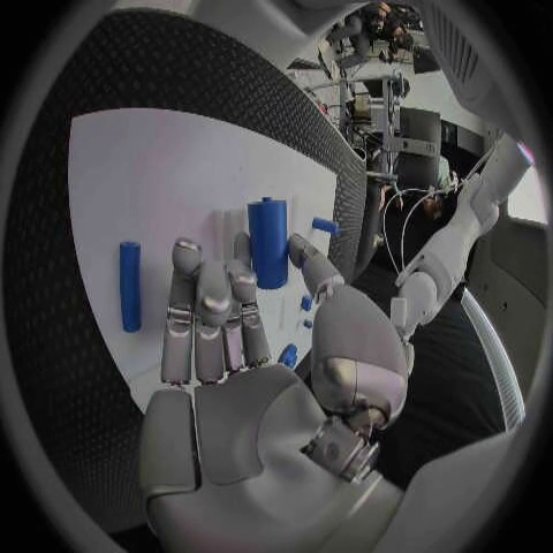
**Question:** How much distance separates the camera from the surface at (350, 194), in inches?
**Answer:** Roughly 15.7 in from the viewpoint.

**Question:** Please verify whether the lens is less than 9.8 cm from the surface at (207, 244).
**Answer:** No

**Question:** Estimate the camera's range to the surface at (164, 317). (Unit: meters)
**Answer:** That's 0.115 m.

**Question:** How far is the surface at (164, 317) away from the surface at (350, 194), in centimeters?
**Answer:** Estimated: 48.4 cm.

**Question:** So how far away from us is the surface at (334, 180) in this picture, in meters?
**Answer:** It's about 0.296 m away.

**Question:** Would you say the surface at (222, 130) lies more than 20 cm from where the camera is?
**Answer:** No

